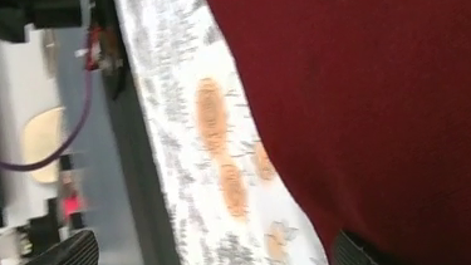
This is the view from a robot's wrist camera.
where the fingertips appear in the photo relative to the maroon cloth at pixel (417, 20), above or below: below
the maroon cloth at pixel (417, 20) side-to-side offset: right: 0.04 meters
